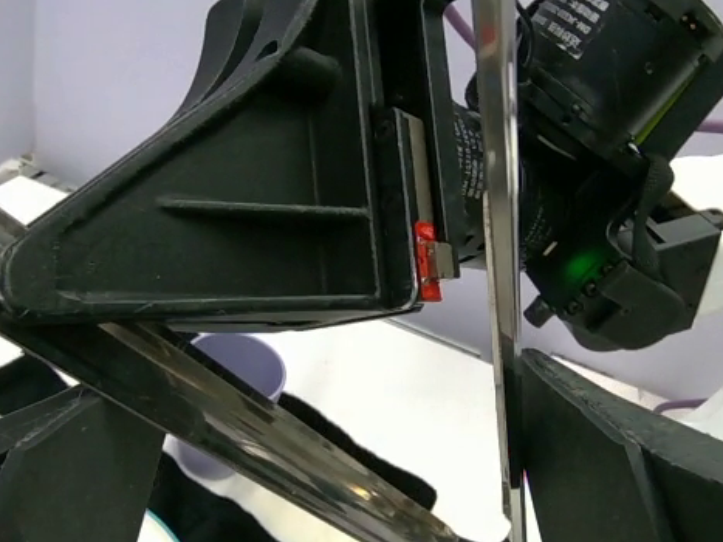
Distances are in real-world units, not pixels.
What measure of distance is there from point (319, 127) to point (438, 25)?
4.6cm

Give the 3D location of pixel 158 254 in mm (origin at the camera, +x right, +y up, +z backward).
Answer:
(-41, 3, -122)

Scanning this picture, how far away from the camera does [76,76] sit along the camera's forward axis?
0.744 metres

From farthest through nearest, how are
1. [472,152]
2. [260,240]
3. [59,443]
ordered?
[472,152] > [260,240] > [59,443]

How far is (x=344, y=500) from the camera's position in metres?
0.149

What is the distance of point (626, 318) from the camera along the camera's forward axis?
0.244 metres

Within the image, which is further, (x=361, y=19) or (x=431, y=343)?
(x=431, y=343)

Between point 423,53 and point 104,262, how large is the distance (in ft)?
0.327

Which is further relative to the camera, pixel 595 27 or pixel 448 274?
pixel 595 27

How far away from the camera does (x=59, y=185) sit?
792mm

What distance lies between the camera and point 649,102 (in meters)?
0.205

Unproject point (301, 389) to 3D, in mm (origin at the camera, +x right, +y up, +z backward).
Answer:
(-60, -117, -596)

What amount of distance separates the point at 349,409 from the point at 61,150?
20.73 inches

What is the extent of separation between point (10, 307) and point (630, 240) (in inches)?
8.52

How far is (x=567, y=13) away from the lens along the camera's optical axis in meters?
0.199

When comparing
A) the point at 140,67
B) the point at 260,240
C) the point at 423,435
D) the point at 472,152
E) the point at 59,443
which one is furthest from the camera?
the point at 140,67

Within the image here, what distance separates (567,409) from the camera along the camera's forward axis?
108mm

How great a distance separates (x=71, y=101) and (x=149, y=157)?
2.421 feet

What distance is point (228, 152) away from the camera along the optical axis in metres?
0.139

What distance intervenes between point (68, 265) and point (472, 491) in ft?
1.697

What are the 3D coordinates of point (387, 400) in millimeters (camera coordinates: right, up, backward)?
(27, -134, -622)

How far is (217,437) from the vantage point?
0.130m
